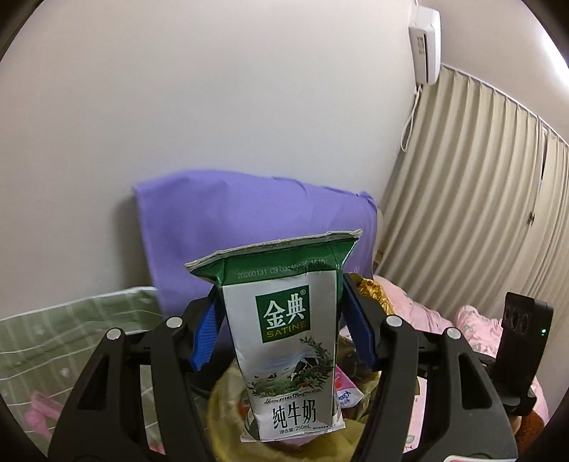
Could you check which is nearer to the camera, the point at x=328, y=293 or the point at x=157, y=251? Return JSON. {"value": "point at x=328, y=293"}
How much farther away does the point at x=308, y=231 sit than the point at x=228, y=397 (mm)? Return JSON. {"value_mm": 253}
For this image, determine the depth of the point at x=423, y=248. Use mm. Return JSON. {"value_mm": 1576}
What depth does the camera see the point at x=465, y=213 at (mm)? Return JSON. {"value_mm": 1285}
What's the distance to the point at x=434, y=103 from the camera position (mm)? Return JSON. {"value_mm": 1231}
